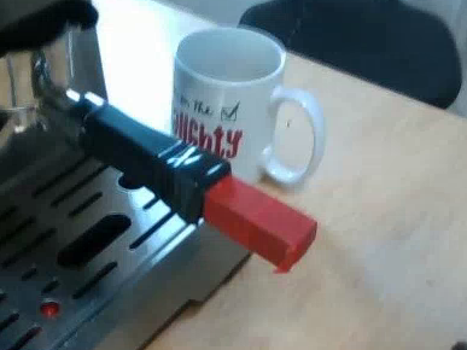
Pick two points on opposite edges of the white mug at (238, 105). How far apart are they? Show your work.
Physical span ~ 10.4 cm
Endpoints: (173, 103), (320, 108)
Apparent span = sqrt((320 - 173)**2 + (108 - 103)**2) = 147 px
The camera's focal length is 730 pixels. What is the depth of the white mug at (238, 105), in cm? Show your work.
Depth = focal length * physical span / apparent span = 730 * 10.4 / 147 = 51.6 cm
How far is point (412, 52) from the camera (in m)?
1.123
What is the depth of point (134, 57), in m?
0.700
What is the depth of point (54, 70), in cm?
34.8
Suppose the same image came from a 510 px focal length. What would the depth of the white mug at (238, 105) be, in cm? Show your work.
Depth = focal length * physical span / apparent span = 510 * 10.4 / 147 = 36.1 cm
